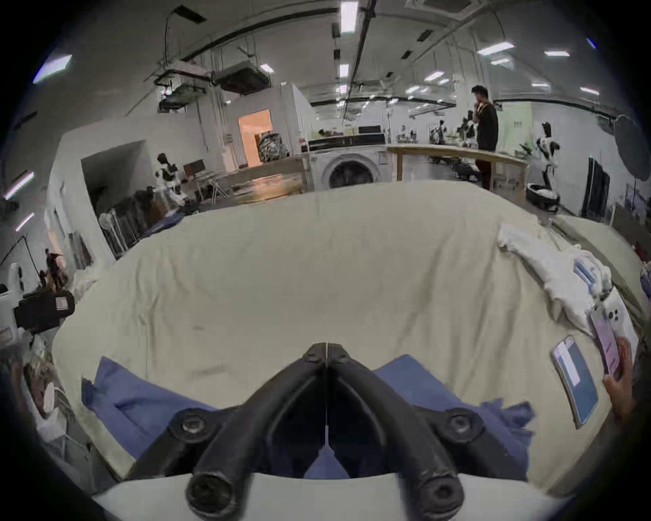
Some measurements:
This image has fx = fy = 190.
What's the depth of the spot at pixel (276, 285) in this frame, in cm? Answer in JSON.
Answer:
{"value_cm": 35.5}
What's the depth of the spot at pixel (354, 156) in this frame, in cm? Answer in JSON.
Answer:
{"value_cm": 127.3}
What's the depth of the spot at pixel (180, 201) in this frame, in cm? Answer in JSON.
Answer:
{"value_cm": 294.0}
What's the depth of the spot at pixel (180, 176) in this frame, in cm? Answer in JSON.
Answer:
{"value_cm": 398.6}
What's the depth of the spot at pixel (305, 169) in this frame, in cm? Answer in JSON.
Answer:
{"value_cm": 143.6}
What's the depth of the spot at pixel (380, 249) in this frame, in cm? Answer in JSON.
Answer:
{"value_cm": 40.0}
